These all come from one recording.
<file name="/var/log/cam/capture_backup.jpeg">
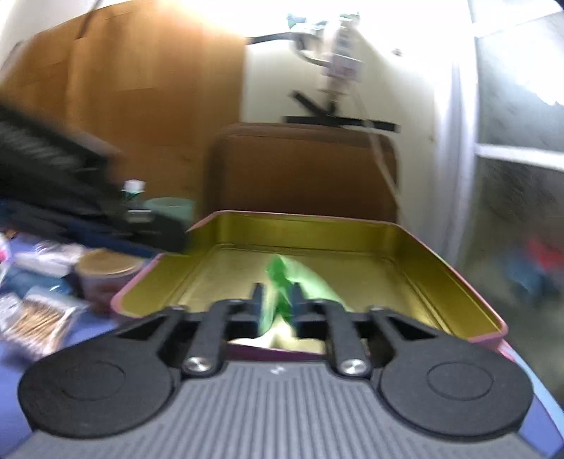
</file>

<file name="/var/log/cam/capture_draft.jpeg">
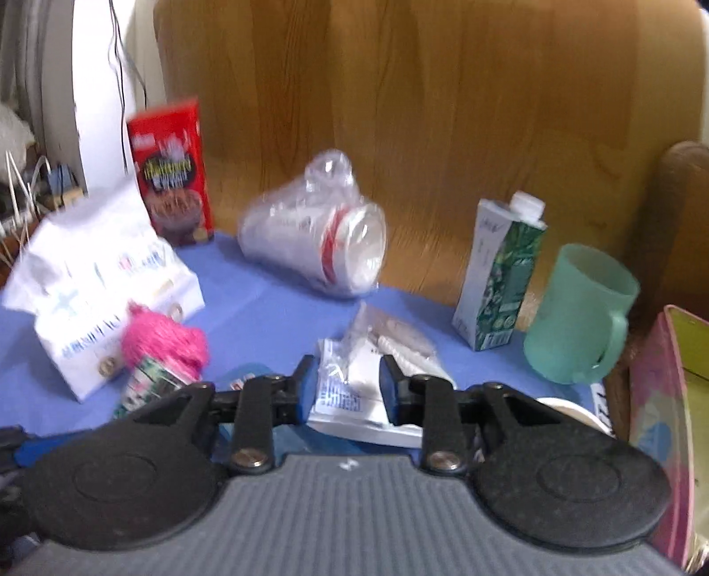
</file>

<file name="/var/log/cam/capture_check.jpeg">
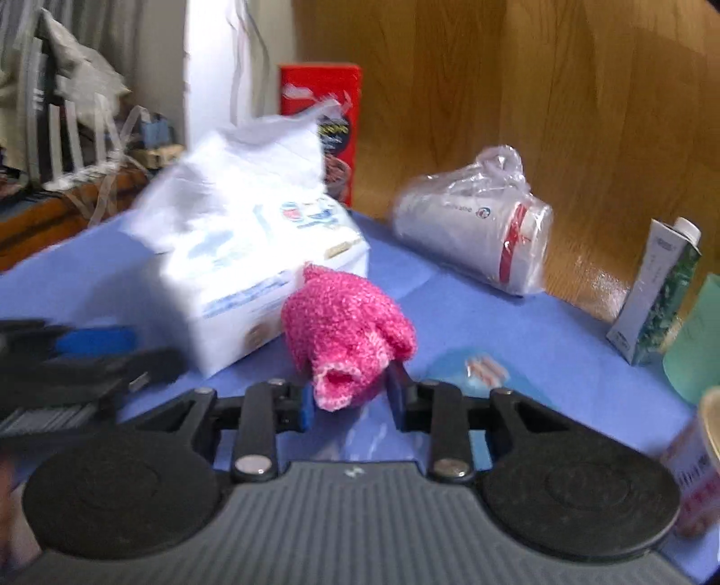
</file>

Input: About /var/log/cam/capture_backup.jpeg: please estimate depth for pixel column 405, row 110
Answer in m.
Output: Roughly 0.402 meters from the viewpoint.
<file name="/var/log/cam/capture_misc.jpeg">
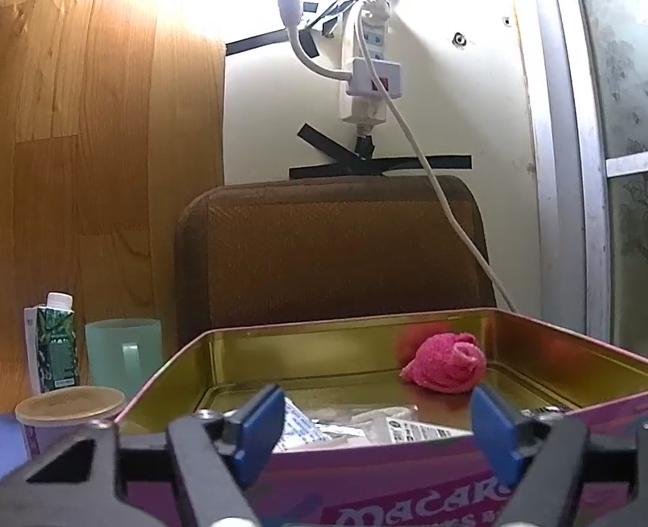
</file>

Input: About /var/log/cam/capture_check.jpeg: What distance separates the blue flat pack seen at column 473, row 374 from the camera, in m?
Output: It's 0.168 meters away.
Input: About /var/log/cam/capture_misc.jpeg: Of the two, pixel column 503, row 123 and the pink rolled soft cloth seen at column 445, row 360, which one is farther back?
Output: Pixel column 503, row 123 is more distant.
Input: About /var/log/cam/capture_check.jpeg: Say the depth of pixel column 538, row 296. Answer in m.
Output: 0.285 meters, roughly.
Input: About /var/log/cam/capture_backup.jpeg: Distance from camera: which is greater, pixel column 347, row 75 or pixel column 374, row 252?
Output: The more distant is pixel column 374, row 252.
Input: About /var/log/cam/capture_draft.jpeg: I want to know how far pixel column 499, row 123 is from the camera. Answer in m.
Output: Looks like 0.253 meters.
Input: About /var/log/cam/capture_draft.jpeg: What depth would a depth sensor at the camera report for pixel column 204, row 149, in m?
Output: It's 0.464 meters away.
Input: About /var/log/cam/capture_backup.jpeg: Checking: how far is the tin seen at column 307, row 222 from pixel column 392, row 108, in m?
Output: The distance is about 0.261 meters.
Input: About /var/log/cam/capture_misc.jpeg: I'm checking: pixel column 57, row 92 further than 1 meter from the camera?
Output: no
